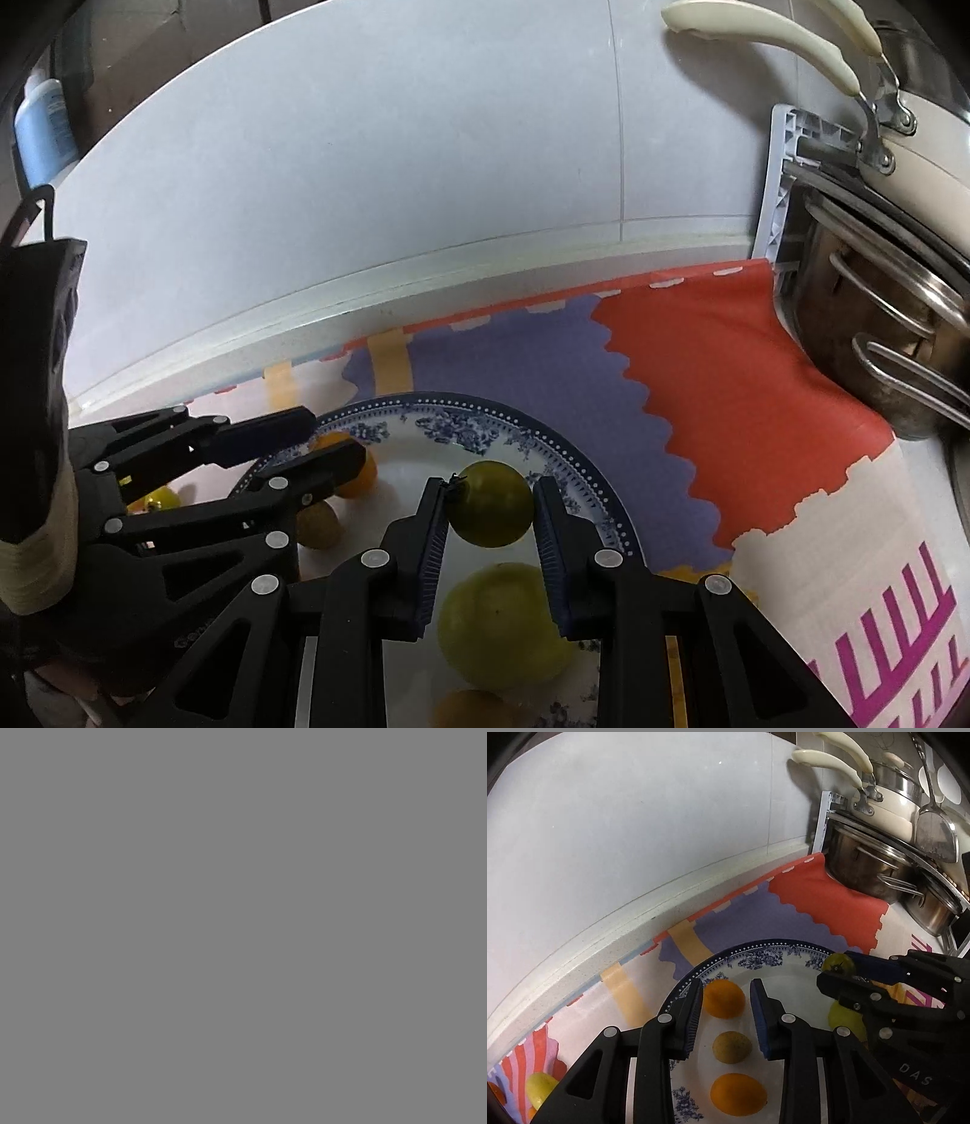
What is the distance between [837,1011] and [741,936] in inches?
4.94

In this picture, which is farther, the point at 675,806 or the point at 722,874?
the point at 722,874

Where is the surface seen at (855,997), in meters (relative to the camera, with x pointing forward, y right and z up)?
(0.083, 0.073, -0.035)

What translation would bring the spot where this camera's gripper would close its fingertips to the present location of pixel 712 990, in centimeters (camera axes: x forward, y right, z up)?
(0.3, -1.0, -0.5)

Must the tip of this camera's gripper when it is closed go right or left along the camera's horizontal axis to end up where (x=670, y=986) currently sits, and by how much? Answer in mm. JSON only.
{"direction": "left", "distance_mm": 54}

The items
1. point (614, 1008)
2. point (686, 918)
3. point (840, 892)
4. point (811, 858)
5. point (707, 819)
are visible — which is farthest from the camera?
point (811, 858)

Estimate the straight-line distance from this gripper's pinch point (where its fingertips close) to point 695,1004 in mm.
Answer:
40

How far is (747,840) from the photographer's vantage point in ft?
0.729

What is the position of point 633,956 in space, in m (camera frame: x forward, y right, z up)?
(0.173, -0.095, -0.021)

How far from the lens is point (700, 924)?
0.206 meters

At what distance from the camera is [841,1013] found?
0.113 metres

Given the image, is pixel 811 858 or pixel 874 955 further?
pixel 811 858

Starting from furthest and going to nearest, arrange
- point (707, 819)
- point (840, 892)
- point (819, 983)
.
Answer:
point (840, 892)
point (707, 819)
point (819, 983)

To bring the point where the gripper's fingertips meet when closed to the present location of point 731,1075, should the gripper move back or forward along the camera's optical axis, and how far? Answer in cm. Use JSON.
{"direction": "back", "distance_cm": 3.5}

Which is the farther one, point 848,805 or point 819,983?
point 848,805

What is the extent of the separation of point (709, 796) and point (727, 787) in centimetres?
2.7

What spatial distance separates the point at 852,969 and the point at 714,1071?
4.99 inches

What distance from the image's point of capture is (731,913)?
0.722 feet

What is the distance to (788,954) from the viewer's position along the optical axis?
17.7 centimetres

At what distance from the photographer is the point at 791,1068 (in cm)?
5.1

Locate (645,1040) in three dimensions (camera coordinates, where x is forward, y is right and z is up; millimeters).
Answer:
(62, -33, -42)

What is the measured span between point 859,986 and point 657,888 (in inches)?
7.50

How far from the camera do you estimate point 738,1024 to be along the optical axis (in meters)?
0.139

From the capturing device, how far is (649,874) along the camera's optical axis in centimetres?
16.0

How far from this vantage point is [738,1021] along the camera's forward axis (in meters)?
0.141

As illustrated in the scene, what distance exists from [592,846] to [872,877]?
36.7 cm

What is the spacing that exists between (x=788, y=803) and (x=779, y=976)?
26.1 centimetres
